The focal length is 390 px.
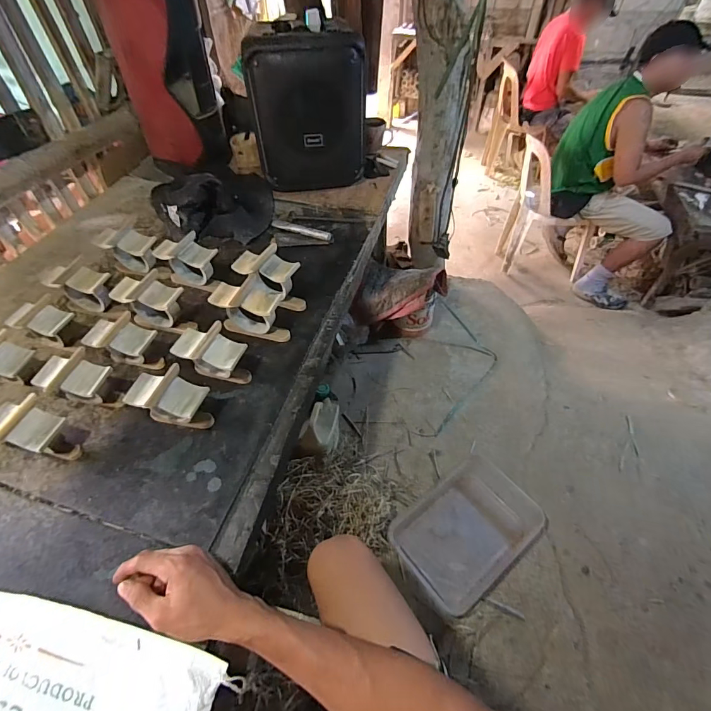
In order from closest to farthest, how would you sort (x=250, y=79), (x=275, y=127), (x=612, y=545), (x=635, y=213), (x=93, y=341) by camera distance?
(x=93, y=341), (x=250, y=79), (x=275, y=127), (x=612, y=545), (x=635, y=213)

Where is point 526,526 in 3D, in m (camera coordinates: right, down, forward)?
(0.454, 0.454, 1.026)

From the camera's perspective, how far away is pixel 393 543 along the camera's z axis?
0.988 metres

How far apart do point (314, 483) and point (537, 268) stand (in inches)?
75.58

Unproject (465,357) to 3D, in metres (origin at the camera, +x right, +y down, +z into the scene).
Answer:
(0.412, 0.008, 1.446)

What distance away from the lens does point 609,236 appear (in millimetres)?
2284

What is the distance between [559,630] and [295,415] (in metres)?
0.837

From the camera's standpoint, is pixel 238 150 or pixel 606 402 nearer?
pixel 238 150

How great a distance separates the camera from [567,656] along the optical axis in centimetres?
86.9

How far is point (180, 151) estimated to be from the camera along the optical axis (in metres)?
1.057

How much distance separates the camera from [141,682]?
40.3 cm

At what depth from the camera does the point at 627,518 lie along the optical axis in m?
1.055

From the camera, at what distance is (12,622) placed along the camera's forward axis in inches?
17.34

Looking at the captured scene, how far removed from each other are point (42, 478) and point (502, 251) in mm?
2479

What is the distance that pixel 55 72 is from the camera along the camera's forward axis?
0.918 m

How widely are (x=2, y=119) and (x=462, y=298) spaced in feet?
4.910

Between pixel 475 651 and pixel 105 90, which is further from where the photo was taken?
pixel 105 90

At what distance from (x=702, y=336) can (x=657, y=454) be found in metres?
0.754

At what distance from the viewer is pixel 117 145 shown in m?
1.084

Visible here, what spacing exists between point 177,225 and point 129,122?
0.467m

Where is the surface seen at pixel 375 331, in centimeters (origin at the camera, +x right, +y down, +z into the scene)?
(7.6, -9.0, 147.5)

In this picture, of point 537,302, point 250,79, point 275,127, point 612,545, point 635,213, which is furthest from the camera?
point 537,302
